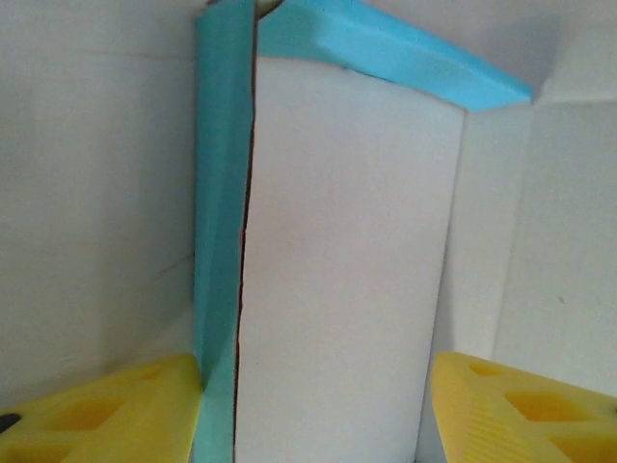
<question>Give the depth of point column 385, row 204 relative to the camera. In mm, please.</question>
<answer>It's 145 mm away.</answer>
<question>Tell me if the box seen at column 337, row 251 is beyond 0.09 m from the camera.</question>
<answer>Yep.</answer>
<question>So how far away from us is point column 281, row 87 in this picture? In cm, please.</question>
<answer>Depth: 10.2 cm.</answer>
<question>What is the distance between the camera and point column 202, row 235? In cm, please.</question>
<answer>8.8 cm.</answer>
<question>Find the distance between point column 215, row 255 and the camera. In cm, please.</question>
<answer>Looks like 8.4 cm.</answer>
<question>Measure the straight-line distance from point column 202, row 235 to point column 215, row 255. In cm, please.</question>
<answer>That's roughly 0.7 cm.</answer>
